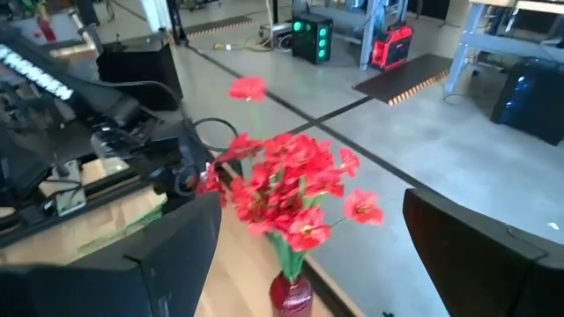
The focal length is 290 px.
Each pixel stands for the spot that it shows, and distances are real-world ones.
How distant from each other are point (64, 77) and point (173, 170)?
0.203 meters

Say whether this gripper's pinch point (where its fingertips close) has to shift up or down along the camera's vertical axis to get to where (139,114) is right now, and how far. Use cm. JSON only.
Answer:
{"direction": "up", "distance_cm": 8.9}

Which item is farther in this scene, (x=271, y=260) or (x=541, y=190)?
(x=541, y=190)

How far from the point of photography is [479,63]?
102.88 inches

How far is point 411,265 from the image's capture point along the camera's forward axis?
58.44 inches

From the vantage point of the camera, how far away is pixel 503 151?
7.085ft

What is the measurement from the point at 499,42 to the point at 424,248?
290.8 cm

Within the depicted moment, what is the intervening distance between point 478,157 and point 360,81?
4.413 ft

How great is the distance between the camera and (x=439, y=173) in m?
2.006

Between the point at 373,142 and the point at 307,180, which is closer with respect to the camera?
the point at 307,180

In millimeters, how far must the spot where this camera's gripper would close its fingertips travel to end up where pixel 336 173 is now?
140

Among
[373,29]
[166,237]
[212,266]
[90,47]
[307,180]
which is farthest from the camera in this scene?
[373,29]

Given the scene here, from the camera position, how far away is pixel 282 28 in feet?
12.105

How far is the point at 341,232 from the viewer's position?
1662 millimetres

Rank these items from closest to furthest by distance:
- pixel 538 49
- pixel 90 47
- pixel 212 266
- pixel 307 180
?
1. pixel 307 180
2. pixel 212 266
3. pixel 90 47
4. pixel 538 49

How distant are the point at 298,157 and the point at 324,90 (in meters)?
2.765

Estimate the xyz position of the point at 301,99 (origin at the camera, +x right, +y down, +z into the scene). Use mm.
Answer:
(206, -560, 2765)

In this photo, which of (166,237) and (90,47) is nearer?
(166,237)

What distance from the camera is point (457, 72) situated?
2.604 meters

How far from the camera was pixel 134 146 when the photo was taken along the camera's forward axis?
1.461 feet

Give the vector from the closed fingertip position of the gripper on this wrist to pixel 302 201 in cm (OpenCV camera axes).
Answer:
(0.8, 1.7, 12.7)

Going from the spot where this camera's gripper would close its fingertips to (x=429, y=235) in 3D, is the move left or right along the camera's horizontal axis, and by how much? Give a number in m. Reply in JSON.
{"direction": "right", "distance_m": 0.037}

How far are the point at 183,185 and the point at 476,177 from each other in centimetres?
211.3

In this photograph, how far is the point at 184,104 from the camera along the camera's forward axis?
2.785 m

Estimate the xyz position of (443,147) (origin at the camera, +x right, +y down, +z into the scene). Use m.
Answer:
(1.273, -0.082, 2.221)

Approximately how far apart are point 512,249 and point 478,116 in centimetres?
300.6

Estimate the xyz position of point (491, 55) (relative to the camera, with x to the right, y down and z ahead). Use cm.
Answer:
(189.4, -92.5, 254.5)
